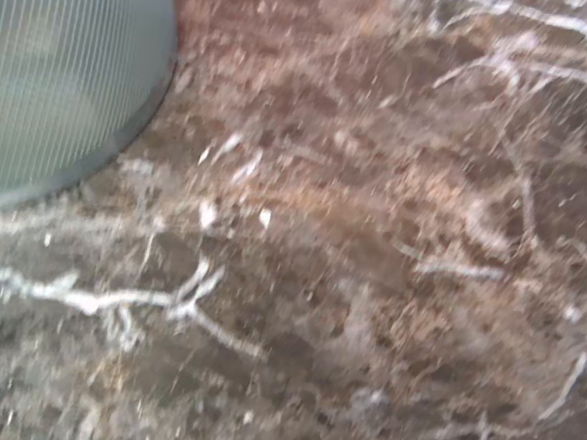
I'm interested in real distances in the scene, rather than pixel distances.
Input: Tell me how far it is between point (217,5) and point (433,140). A rough figure will do. Reply in plain English.
Output: I'd say 161 millimeters.
Input: As seen in the photo, which lies farther from the camera: point (204,348) or point (482,118)? Reply in plain English.
Output: Point (482,118), it's more distant.
Input: Could you check if point (77,243) is closer to the camera than 400 millimeters?
Output: yes
Input: distance camera point (433,140)
A rough figure will do. Reply in plain English.
Output: 308 millimeters, roughly.
